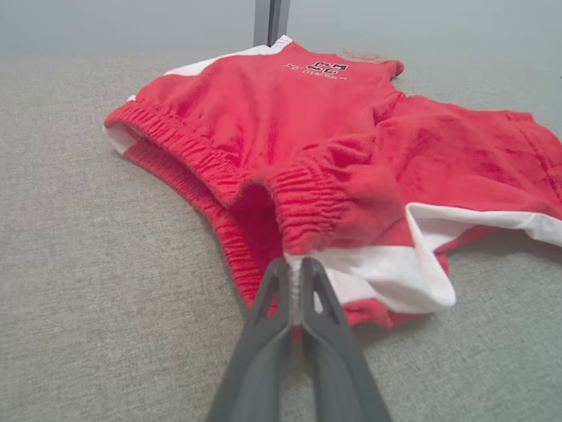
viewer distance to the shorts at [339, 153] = 132mm
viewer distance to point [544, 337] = 171mm
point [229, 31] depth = 679mm
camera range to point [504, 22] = 879mm
